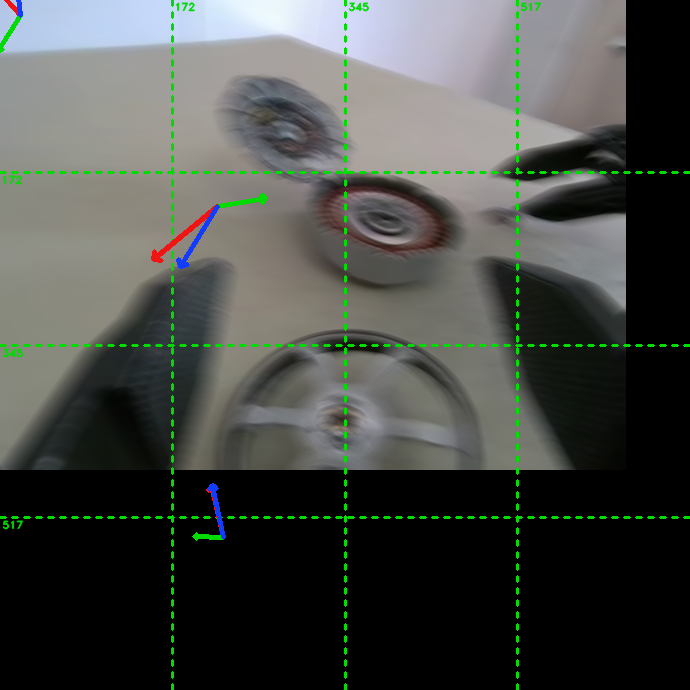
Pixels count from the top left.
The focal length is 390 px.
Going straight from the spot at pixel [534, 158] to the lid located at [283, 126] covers 21.3 cm.
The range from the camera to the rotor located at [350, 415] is 13.6 cm.
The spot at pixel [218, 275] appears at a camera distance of 9.5 cm.
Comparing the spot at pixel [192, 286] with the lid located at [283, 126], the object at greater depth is the lid located at [283, 126].
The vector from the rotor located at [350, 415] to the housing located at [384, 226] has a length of 12.9 cm.
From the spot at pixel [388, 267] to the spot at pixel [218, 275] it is 13.9 cm.
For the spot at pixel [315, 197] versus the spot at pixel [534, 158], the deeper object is the spot at pixel [534, 158].
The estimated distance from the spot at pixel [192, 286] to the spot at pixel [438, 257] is 17.6 cm.
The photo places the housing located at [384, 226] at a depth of 24.0 cm.
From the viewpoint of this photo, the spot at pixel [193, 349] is 7.7 cm away.
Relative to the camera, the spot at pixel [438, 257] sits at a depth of 22.6 cm.
